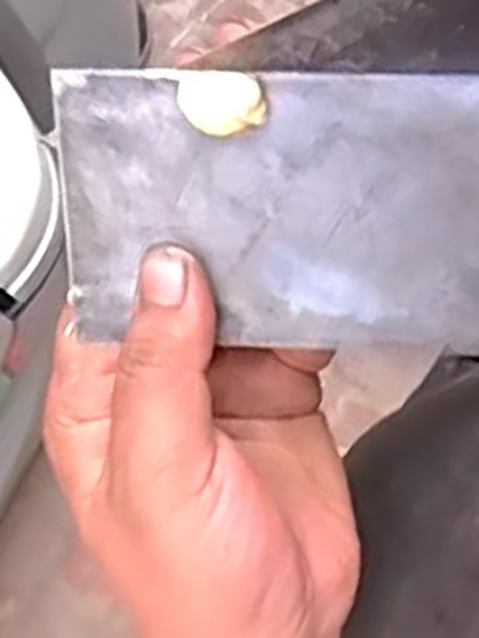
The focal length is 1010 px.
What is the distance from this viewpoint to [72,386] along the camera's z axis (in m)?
0.28

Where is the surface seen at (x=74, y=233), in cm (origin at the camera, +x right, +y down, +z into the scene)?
(-4.4, -2.3, 26.5)

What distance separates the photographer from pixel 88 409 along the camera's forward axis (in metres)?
0.27

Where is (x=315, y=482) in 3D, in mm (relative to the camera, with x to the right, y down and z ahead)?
(23, 50, 303)

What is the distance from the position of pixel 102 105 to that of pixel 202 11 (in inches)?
59.31

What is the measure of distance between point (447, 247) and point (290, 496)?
0.291 ft

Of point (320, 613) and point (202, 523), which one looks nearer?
point (202, 523)

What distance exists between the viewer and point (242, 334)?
275mm

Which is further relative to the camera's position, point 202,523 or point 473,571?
point 473,571

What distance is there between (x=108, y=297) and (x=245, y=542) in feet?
0.25

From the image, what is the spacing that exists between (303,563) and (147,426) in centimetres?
6.5

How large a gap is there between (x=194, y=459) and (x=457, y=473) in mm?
144

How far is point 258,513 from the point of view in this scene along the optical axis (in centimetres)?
26.3

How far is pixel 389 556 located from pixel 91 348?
14.8cm

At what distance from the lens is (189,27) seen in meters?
1.70

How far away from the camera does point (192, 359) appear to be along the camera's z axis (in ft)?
0.84

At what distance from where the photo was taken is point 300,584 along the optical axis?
275 millimetres

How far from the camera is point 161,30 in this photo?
66.11 inches

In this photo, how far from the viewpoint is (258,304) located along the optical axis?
27.1 centimetres

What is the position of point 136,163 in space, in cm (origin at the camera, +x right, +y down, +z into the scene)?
(-2.6, -4.0, 25.6)
